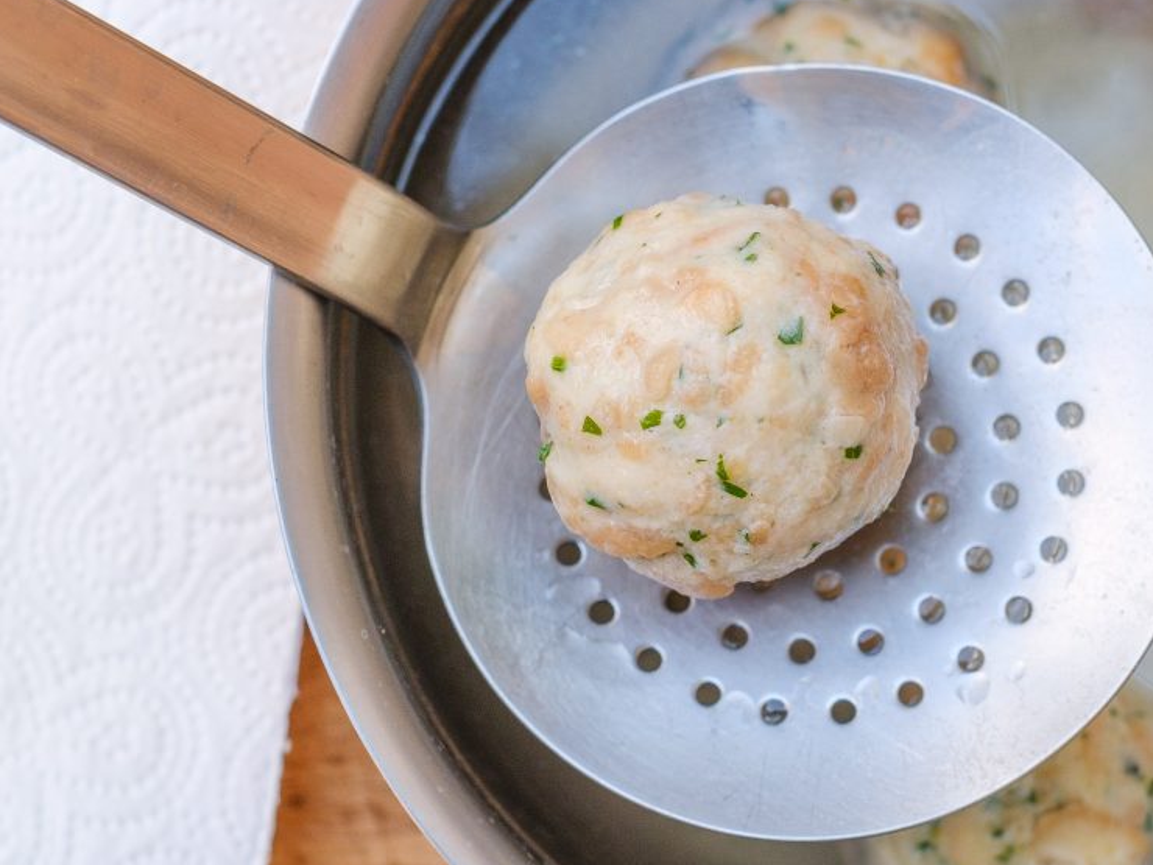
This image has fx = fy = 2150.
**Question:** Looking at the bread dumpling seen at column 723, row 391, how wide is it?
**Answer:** ~60 millimetres

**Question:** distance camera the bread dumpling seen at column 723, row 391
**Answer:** ~319 millimetres

